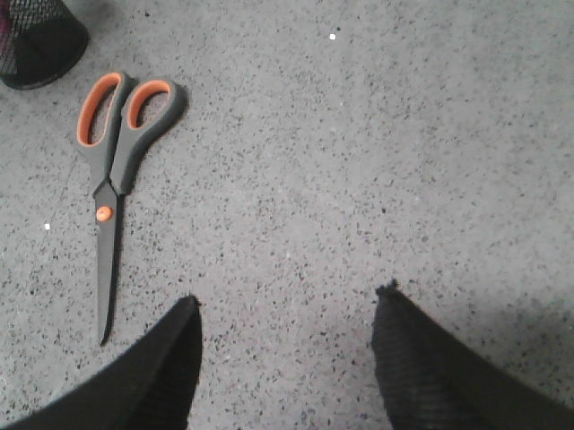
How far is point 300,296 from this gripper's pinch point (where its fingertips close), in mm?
119

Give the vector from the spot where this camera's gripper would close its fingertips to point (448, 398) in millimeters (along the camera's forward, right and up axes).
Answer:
(-48, 24, 2)

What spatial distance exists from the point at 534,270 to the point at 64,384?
9.91 inches

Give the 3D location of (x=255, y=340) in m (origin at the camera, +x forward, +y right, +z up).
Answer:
(0.229, -0.018, -0.070)

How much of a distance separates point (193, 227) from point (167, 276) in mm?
33

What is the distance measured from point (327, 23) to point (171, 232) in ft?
0.633

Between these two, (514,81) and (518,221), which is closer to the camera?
(518,221)

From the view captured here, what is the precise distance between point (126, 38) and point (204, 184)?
0.176 metres

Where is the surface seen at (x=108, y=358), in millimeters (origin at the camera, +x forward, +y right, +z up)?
(242, -99, -83)

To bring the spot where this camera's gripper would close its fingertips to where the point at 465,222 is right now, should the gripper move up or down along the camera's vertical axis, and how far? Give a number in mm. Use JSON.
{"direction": "up", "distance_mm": 23}

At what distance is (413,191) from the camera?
0.820 ft

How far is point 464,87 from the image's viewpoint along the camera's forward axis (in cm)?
27.6

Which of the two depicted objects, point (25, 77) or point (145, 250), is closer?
point (145, 250)

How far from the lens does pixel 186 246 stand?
0.868 ft

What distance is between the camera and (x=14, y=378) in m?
0.247

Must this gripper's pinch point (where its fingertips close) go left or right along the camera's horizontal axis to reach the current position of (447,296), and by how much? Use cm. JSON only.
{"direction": "right", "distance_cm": 7.8}

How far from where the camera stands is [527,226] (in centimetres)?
22.7

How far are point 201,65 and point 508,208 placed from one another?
0.779 feet

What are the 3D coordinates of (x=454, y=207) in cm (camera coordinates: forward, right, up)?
(24.0, 8.9, -0.1)

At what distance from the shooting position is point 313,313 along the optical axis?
9.02 inches

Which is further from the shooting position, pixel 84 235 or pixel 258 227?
pixel 84 235

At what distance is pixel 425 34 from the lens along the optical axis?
0.304 metres

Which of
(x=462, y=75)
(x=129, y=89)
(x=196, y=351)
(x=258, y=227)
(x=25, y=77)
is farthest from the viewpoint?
(x=25, y=77)

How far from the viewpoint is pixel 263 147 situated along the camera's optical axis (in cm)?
28.8

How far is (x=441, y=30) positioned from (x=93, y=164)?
25.4cm

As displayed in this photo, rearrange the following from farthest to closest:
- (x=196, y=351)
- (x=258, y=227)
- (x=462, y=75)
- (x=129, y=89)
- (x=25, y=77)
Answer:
(x=25, y=77), (x=129, y=89), (x=462, y=75), (x=258, y=227), (x=196, y=351)

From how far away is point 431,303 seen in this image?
21.9 centimetres
